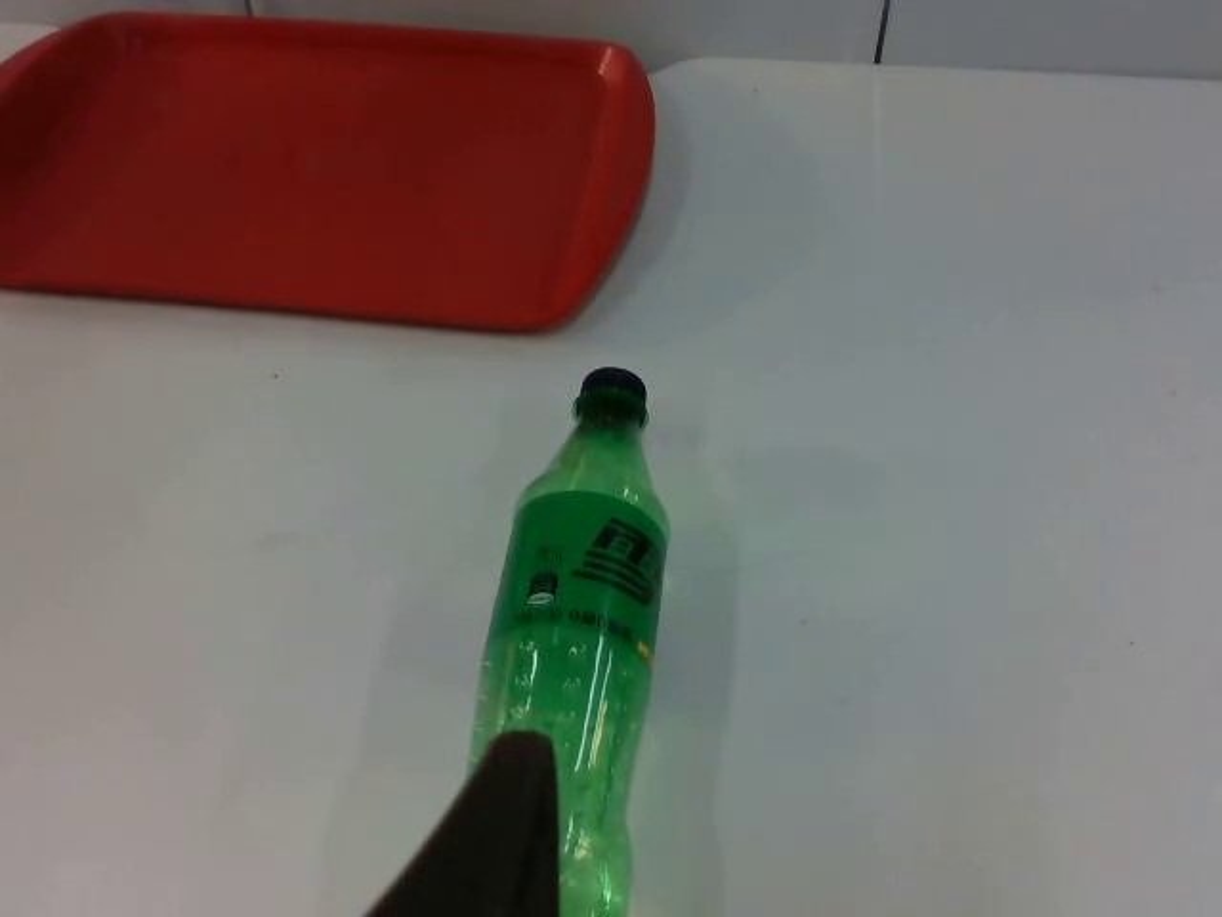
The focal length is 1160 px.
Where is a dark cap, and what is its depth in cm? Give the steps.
Location: (611, 396)
Opposite edges: (577, 399), (646, 399)
Size in the image = 646 - 577 = 69 px
Real size ~ 2.9 cm
Distance = focal length * real size / size in the image = 1160 * 2.9 / 69 = 48.8 cm
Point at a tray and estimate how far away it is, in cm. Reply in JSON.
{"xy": [327, 172], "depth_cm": 65.2}
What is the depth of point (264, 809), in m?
0.413
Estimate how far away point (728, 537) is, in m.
0.488
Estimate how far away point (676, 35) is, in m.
0.734
